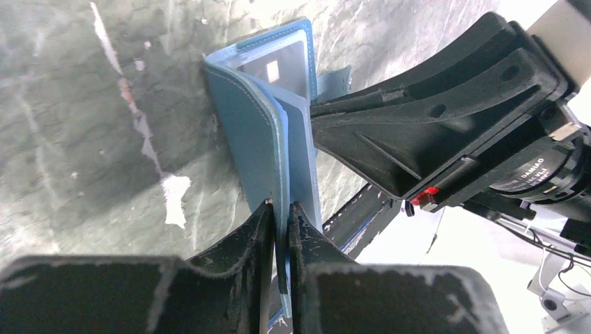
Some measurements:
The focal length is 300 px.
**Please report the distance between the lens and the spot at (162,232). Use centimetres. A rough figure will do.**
16 centimetres.

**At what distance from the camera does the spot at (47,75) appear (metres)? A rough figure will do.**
0.10 metres.

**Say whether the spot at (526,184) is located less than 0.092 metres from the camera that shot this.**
No.

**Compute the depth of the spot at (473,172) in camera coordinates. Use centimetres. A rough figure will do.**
17 centimetres.

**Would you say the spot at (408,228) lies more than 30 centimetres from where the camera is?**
Yes.

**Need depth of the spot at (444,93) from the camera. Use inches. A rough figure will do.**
6 inches.

